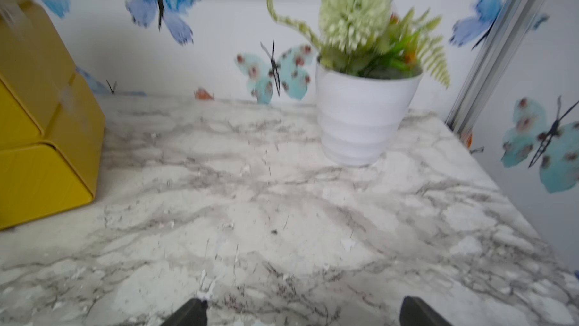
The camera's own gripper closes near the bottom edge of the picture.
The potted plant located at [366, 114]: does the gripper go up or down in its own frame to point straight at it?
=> You'd move up.
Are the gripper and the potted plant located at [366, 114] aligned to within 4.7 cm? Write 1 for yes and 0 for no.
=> 0
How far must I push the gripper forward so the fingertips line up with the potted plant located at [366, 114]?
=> About 19.4 cm, forward only.
